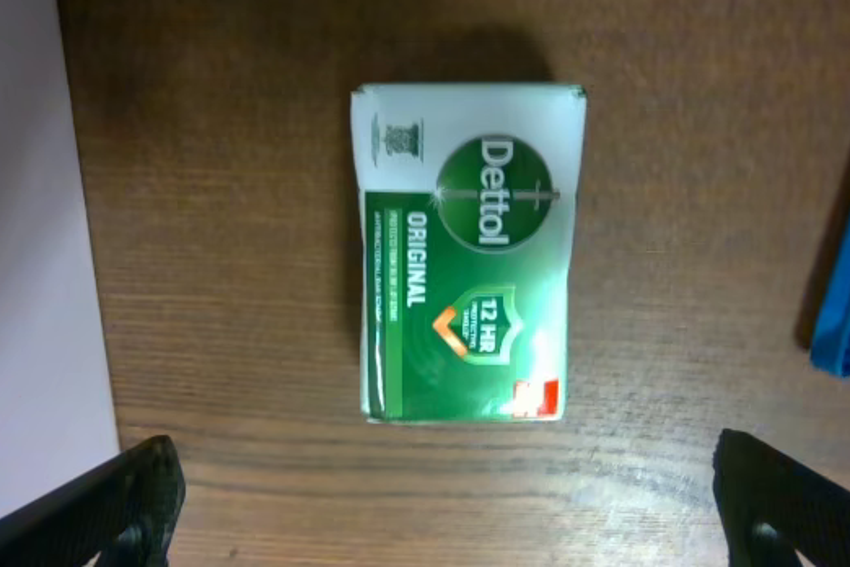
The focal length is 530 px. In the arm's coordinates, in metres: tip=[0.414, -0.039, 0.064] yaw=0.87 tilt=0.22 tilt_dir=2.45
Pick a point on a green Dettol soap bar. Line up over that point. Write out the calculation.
Green Dettol soap bar: at (468, 149)
Where the gripper would land: (434, 368)
Error right in the image ≈ 0.008 m
Error up in the image ≈ 0.057 m
Image right, in the arm's axes = (cos(yaw), sin(yaw)) = (cos(0.87), sin(0.87)) = (0.645, 0.764)
Image up, in the arm's axes = (-sin(yaw), cos(yaw)) = (-0.764, 0.645)
Move = error right × image right + error up × image up = 0.008 × (0.645, 0.764) + 0.057 × (-0.764, 0.645) = (-0.038, 0.043) m
Target = tip + move = (0.414, -0.039) + (-0.038, 0.043) = (0.376, 0.004) m
Distance to move = √((-0.038)² + 0.043²) = 0.057 m
Already lined up (within 0.02 m)? 0.057 ≥ 0.02, so no
